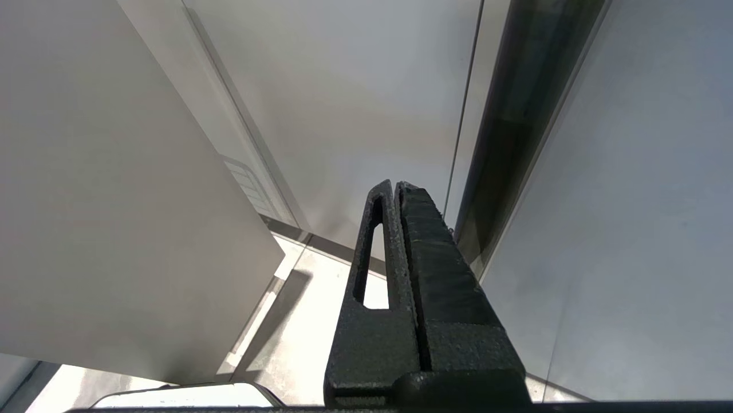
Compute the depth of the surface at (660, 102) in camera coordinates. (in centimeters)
19.1 centimeters.

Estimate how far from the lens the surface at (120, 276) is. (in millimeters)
424 millimeters.

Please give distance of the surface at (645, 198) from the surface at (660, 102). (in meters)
0.080 meters.

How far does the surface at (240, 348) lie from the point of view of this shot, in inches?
31.5 inches.

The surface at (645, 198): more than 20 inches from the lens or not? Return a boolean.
False

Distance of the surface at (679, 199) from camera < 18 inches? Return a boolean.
True

